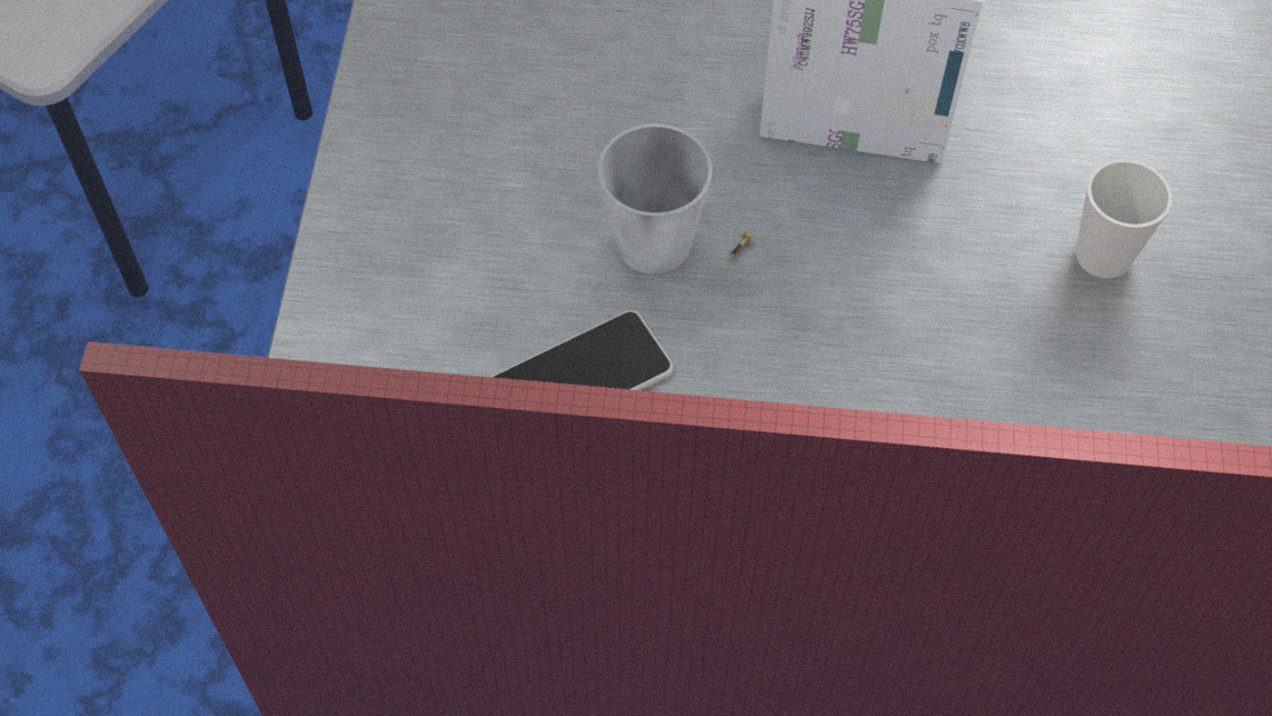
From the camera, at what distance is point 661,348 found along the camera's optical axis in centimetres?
140.6

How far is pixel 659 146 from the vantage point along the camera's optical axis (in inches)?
55.91

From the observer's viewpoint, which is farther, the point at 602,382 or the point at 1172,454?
the point at 602,382

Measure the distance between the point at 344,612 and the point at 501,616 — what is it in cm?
12.2

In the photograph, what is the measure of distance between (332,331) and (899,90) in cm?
50.6

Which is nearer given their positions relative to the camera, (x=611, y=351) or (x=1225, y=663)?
(x=1225, y=663)

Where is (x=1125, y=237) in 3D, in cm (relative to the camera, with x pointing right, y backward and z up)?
(38.9, -138.8, 9.6)

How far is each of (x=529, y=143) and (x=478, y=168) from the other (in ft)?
0.168

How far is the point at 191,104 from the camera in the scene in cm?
266.9

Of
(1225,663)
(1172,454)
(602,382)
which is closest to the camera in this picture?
(1172,454)

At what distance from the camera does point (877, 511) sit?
107.9cm

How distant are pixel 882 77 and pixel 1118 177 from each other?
0.208 metres

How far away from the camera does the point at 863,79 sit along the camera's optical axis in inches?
56.60

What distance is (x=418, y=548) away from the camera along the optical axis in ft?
3.926

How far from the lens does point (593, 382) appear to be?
1389 mm

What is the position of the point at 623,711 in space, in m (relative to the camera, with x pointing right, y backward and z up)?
(-0.010, -1.438, -0.291)

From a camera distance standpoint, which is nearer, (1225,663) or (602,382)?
(1225,663)

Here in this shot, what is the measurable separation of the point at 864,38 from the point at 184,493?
639 millimetres

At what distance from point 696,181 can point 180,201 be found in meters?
1.365

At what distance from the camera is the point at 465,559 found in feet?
3.952

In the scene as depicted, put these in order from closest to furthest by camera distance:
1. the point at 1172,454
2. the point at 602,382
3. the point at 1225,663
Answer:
the point at 1172,454 < the point at 1225,663 < the point at 602,382

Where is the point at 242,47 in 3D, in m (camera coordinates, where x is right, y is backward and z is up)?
(-0.615, -2.727, 0.485)

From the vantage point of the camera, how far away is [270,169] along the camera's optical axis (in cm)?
260.6
